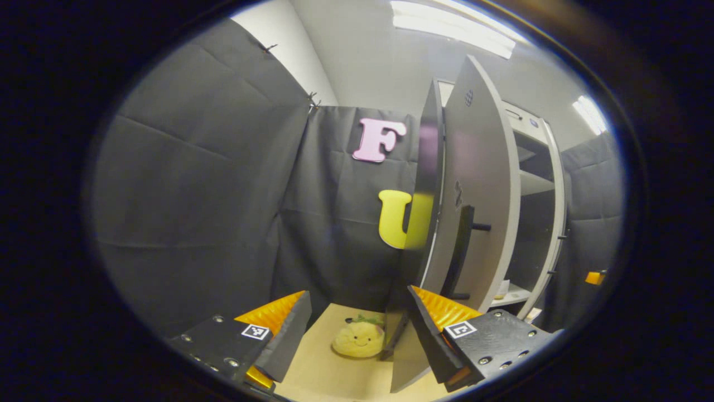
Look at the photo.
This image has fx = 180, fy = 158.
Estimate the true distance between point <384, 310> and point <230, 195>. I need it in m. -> 1.141
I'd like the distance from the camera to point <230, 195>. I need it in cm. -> 65.4
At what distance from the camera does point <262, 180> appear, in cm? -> 85.8
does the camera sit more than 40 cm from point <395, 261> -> yes
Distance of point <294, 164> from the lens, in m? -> 1.115
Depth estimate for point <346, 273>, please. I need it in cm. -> 99.1
